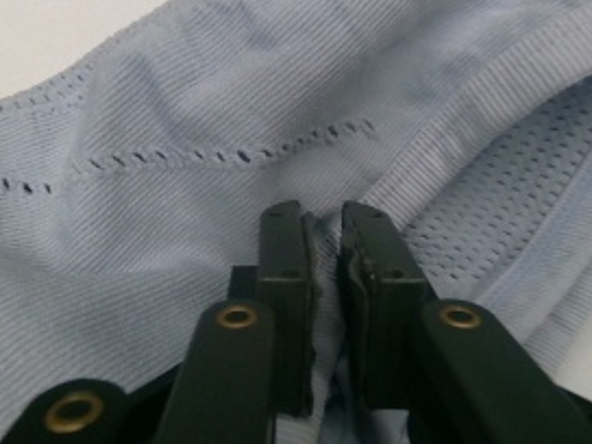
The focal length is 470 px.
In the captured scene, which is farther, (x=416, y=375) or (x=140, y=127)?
(x=140, y=127)

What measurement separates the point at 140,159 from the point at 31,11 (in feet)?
0.345

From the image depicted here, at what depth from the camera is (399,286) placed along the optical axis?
0.251 feet

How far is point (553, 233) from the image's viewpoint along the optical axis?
118 millimetres

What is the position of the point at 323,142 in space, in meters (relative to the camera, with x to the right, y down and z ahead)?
(0.006, -0.019, 0.112)

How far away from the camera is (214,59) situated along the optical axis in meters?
0.112

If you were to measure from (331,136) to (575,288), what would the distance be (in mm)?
69

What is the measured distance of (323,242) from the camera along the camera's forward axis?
0.102 metres

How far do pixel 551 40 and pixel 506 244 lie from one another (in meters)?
0.047

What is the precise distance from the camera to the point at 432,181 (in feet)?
0.370

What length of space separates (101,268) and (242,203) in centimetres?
3.5

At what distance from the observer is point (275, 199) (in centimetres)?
10.9

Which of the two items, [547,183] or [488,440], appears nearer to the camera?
[488,440]

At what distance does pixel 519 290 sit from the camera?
10.8cm

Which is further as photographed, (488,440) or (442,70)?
(442,70)

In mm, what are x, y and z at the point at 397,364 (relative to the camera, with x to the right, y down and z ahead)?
(16, 23, 77)

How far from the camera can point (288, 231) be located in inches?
3.57

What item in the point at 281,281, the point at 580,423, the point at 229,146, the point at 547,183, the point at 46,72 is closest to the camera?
the point at 580,423

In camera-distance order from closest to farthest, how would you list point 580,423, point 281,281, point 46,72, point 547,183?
point 580,423, point 281,281, point 547,183, point 46,72

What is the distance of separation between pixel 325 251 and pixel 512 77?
0.057 metres

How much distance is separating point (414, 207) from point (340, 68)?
0.118 feet

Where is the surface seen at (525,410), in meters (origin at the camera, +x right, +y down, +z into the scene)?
(0.025, 0.021, 0.053)

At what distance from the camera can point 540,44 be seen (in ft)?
0.337
